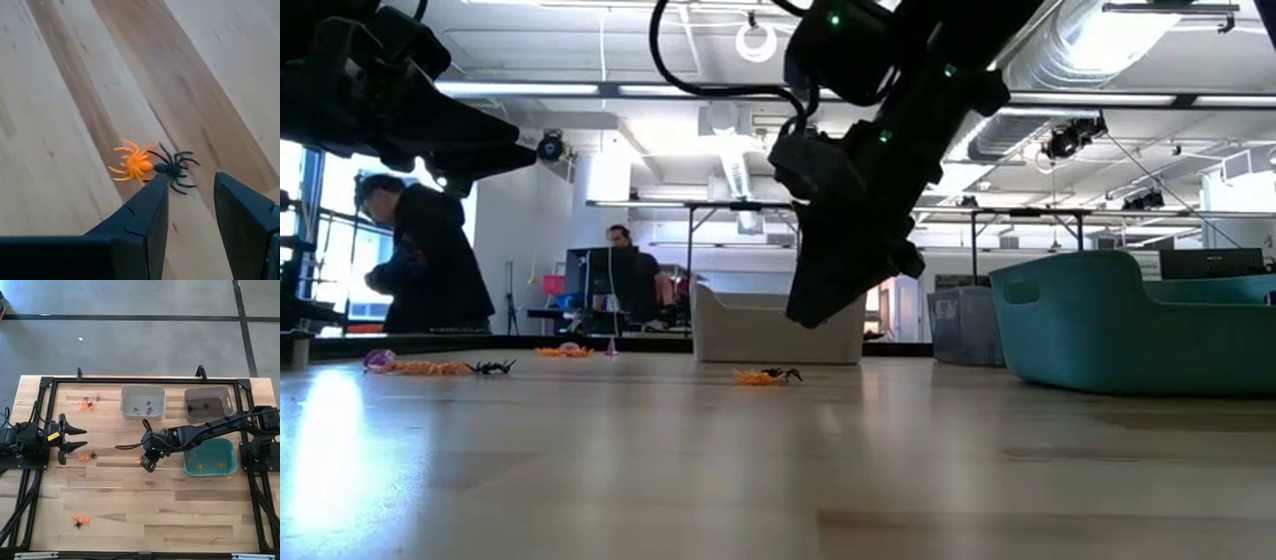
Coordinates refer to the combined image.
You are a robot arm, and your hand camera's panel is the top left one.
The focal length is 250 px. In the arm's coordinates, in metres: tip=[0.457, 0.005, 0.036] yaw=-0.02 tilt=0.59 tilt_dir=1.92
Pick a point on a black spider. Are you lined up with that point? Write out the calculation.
Black spider: pixel (175, 168)
Where the gripper would land: (204, 183)
Offset right in the image ≈ -0.017 m
Offset up in the image ≈ 0.010 m
Image right, in the arm's axes = (cos(yaw), sin(yaw)) = (cos(-0.02), sin(-0.02)) = (1.000, -0.020)
Image up, in the arm's axes = (-sin(yaw), cos(yaw)) = (0.020, 1.000)
Move = offset right × image right + offset up × image up = -0.017 × (1.000, -0.020) + 0.010 × (0.020, 1.000) = (-0.017, 0.010) m
New position = tip + move = (0.457, 0.005) + (-0.017, 0.010) = (0.440, 0.015) m
Length of the move = √((-0.017)² + 0.010²) = 0.01972 m
Lined up (within 0.02 m)? 0.01972 < 0.02, so yes
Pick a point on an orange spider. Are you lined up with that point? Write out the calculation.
Orange spider: pixel (133, 164)
Where the gripper would land: (204, 183)
Offset right in the image ≈ -0.044 m
Offset up in the image ≈ 0.012 m
Image right, in the arm's axes = (cos(yaw), sin(yaw)) = (cos(-0.02), sin(-0.02)) = (1.000, -0.020)
Image up, in the arm's axes = (-sin(yaw), cos(yaw)) = (0.020, 1.000)
Move = offset right × image right + offset up × image up = -0.044 × (1.000, -0.020) + 0.012 × (0.020, 1.000) = (-0.044, 0.013) m
New position = tip + move = (0.457, 0.005) + (-0.044, 0.013) = (0.413, 0.018) m
Length of the move = √((-0.044)² + 0.013²) = 0.046 m
Lined up (within 0.02 m)? 0.046 ≥ 0.02, so no
